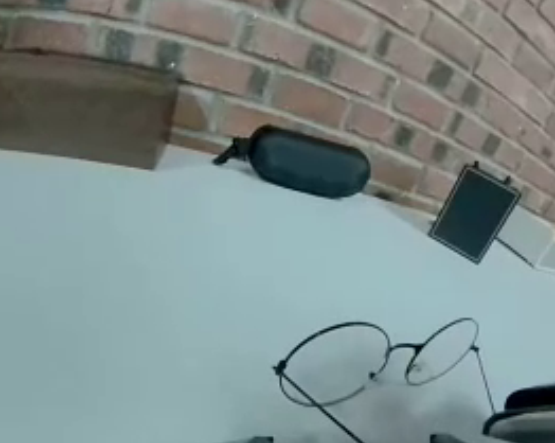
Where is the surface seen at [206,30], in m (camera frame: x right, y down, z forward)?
(-0.098, -0.246, 0.405)

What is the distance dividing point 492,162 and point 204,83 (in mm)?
544

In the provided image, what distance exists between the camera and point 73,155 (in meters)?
0.325

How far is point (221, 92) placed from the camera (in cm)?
44.4

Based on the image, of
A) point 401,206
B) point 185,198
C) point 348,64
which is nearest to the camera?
point 185,198

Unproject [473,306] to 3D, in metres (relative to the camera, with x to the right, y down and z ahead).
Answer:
(0.202, 0.084, 0.281)

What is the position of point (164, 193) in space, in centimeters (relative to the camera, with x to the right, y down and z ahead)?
(-10.8, -2.7, 31.2)

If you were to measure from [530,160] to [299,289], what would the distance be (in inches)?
26.07

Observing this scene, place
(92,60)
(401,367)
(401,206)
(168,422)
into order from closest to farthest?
(168,422) < (401,367) < (92,60) < (401,206)

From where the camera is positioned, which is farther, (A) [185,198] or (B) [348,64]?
(B) [348,64]

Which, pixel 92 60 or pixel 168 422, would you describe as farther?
pixel 92 60

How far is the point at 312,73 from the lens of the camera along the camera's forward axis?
17.71 inches

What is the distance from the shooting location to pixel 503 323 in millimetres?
266

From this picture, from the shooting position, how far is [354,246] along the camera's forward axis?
0.326m

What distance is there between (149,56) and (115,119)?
14.2cm

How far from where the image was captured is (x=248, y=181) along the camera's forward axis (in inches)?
16.06

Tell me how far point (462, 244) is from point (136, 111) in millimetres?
431

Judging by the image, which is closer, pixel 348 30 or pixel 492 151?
pixel 348 30

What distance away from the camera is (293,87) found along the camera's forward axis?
456mm

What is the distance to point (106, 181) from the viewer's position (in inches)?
11.95

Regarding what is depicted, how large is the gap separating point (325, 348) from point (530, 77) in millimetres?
652

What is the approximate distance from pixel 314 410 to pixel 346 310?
0.308 feet

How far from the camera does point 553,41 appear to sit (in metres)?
0.452
